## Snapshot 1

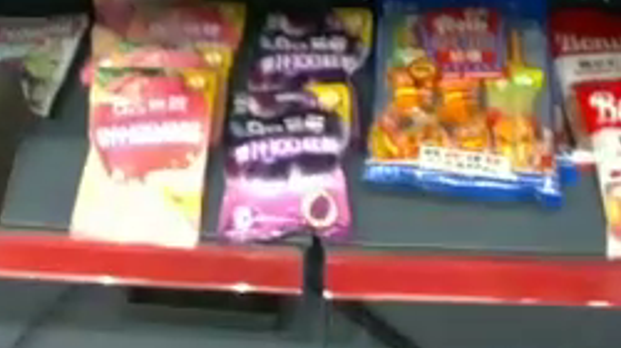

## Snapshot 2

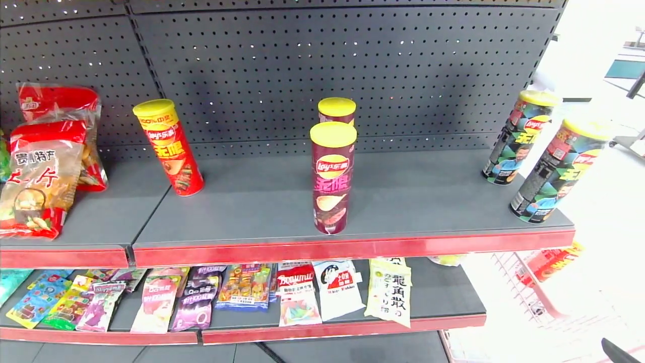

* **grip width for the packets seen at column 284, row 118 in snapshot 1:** 11.3 centimetres
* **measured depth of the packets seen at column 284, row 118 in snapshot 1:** 72.0 centimetres
